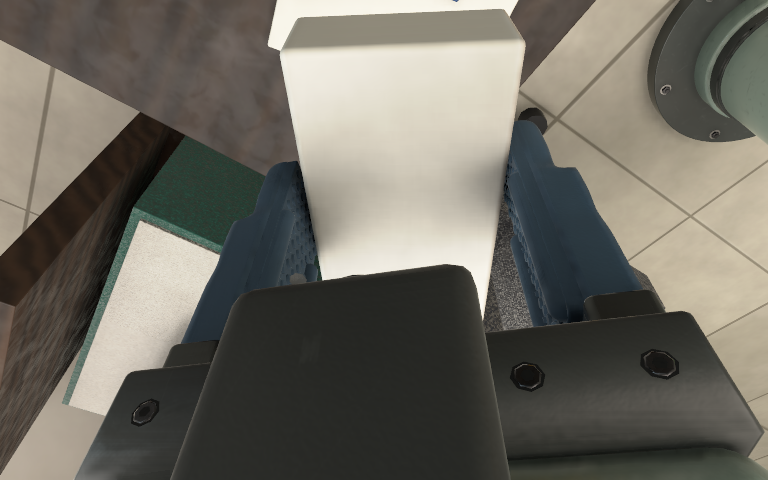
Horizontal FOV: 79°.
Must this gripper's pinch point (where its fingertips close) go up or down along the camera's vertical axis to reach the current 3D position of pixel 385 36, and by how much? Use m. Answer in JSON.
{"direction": "up", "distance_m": 0.030}

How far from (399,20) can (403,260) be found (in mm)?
74

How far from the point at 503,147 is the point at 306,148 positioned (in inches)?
2.15

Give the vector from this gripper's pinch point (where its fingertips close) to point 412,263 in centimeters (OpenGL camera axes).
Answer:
(0.3, -2.9, -0.2)

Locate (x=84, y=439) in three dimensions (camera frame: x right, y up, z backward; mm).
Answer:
(-1038, -691, -1603)

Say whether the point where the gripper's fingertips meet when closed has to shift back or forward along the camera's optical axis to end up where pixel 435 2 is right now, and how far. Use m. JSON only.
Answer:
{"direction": "forward", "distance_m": 0.254}

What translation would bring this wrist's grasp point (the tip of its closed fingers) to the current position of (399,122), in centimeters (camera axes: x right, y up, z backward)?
(-0.2, 1.0, 3.3)

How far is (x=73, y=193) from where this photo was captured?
32.14 inches

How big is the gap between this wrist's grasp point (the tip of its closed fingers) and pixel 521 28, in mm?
345

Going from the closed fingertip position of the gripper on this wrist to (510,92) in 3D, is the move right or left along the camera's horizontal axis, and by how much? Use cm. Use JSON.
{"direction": "right", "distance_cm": 2.6}

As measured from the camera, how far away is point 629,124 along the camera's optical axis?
1.279 m

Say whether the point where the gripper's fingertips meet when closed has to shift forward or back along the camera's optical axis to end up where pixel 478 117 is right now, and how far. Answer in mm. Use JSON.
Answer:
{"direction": "back", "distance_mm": 34}

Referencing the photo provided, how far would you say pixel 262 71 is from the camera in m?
0.462

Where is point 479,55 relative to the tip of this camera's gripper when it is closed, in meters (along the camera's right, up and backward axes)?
(0.016, 0.023, 0.045)

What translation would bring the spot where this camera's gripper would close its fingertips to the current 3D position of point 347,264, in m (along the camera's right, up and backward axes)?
(-0.019, -0.029, -0.002)

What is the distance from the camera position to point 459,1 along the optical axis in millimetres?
410

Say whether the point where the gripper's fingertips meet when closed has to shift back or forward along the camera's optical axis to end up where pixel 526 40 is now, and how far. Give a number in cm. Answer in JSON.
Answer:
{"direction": "forward", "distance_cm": 27.9}

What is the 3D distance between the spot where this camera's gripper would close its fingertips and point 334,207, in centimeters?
2.8

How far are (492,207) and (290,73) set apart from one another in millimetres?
70

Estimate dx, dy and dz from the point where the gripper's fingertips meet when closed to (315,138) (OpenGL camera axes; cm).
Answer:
(-2.5, 0.7, 3.0)
